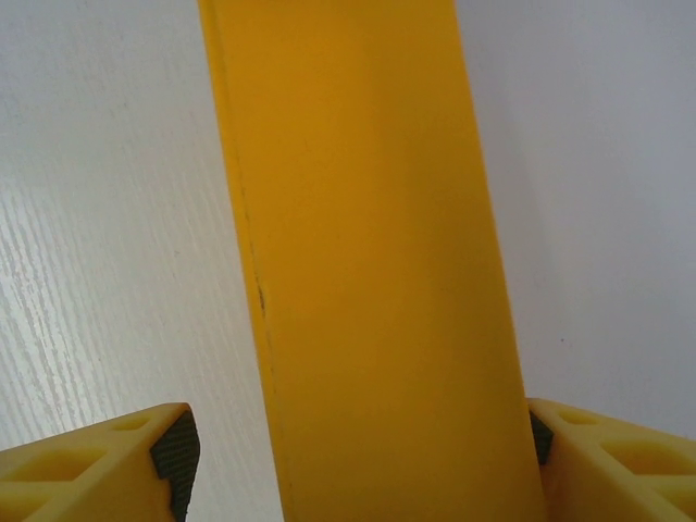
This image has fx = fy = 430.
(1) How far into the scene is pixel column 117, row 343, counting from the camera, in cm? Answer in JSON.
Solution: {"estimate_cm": 15.3}
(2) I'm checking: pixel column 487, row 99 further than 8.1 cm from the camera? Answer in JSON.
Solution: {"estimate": true}
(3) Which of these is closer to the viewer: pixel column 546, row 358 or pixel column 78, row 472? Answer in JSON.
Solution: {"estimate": "pixel column 78, row 472"}
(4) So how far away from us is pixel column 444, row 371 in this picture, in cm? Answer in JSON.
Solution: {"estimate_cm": 7.4}
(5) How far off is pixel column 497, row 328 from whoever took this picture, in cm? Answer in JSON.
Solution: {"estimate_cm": 7.6}
